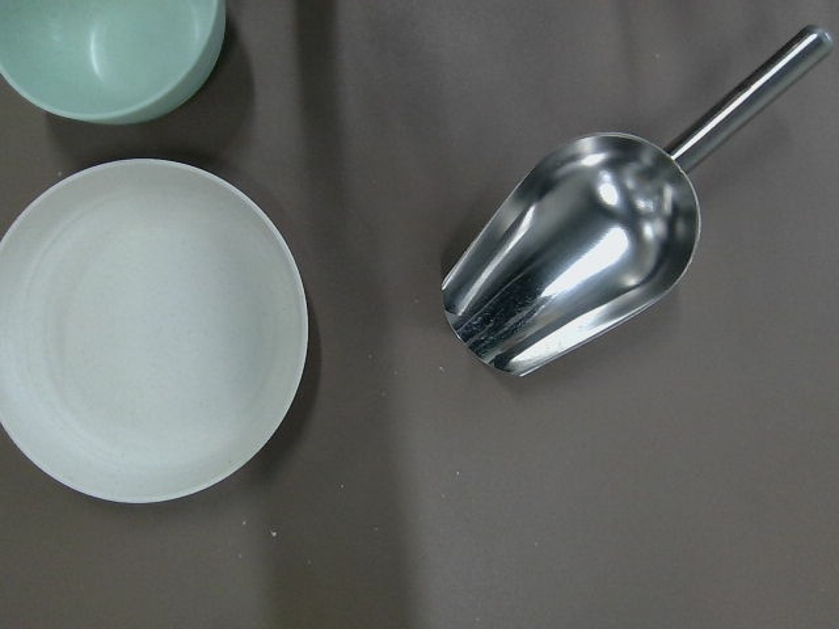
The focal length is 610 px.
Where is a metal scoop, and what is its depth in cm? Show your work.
Location: (576, 257)
Edges: (610, 133), (689, 263)
Size in the image = √((689 − 610)² + (263 − 133)²) = 152 px
Physical size ≈ 7.9 cm
Depth = focal length × physical size ÷ size in the image = 610 × 7.9 ÷ 152 = 31.7 cm
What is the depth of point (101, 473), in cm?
36.2
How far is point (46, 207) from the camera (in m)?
0.359
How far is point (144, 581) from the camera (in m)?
0.374
